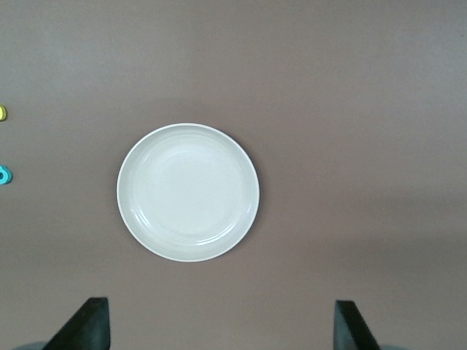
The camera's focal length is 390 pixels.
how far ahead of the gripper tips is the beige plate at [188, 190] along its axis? about 0.39 meters
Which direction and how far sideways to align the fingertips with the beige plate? left by 0.07 meters
